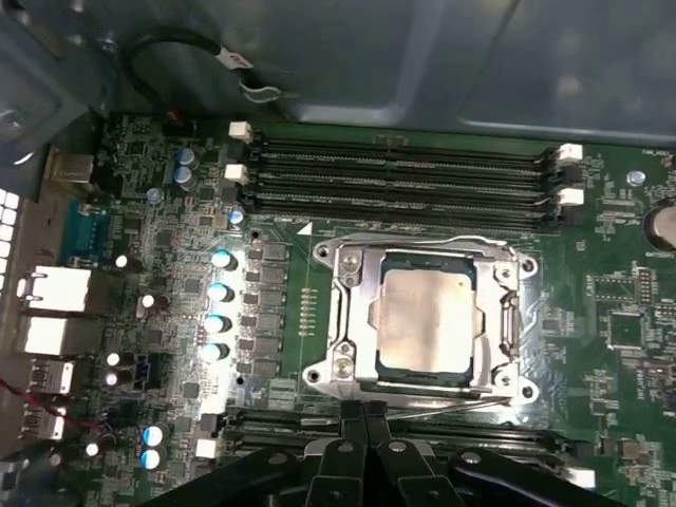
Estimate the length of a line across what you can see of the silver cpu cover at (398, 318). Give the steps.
True size ≈ 8.2 cm
Edge pixels: (331, 313), (518, 328)
Size in the image = √((518 − 331)² + (328 − 313)²) = 188 px
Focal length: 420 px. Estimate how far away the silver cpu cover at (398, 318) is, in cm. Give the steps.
Distance = focal length × true size / size in the image = 420 × 8.2 / 188 = 18.3 cm
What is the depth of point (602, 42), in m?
0.14
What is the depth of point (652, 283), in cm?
19.1
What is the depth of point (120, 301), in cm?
18.9
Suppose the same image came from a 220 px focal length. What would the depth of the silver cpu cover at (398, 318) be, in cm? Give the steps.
Distance = focal length × true size / size in the image = 220 × 8.2 / 188 = 9.6 cm
